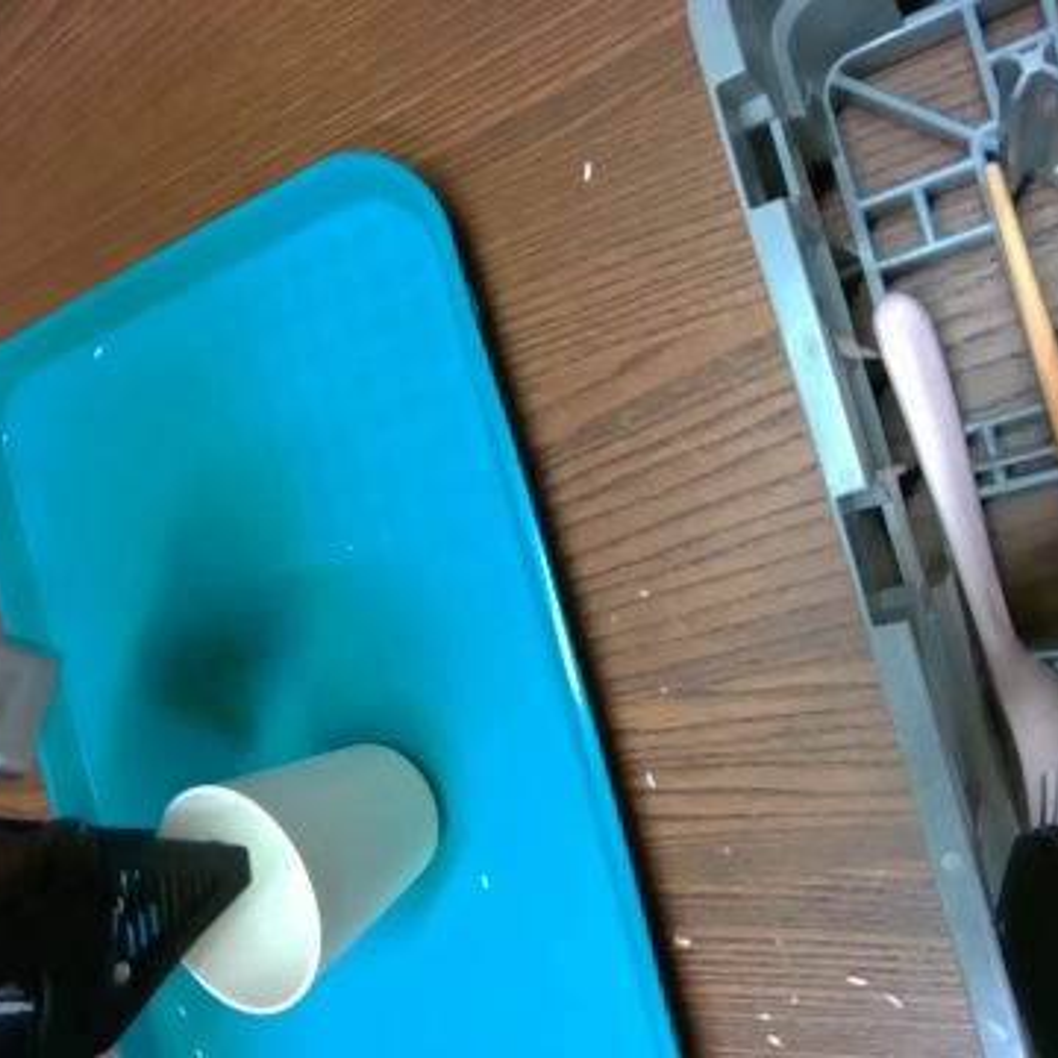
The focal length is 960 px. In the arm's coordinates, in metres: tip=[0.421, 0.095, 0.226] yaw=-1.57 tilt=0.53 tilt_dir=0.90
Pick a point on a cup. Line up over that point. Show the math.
Cup: at (333, 818)
Spot straight below the gripper: (859, 566)
Gap right in the picture ≈ -0.158 m
Gap up in the picture ≈ -0.089 m
Picture right, in the arm's axes = (cos(yaw), sin(yaw)) = (cos(-1.57), sin(-1.57)) = (0.001, -1.000)
Picture up, in the arm's axes = (-sin(yaw), cos(yaw)) = (1.000, 0.001)
Move = gap right × picture right + gap up × picture up = -0.158 × (0.001, -1.000) + (-0.089) × (1.000, 0.001) = (-0.089, 0.158) m
New position = tip + move = (0.421, 0.095) + (-0.089, 0.158) = (0.332, 0.253) m
Distance to move = √((-0.089)² + 0.158²) = 0.181 m
Already lined up (within 0.02 m)? 0.181 ≥ 0.02, so no
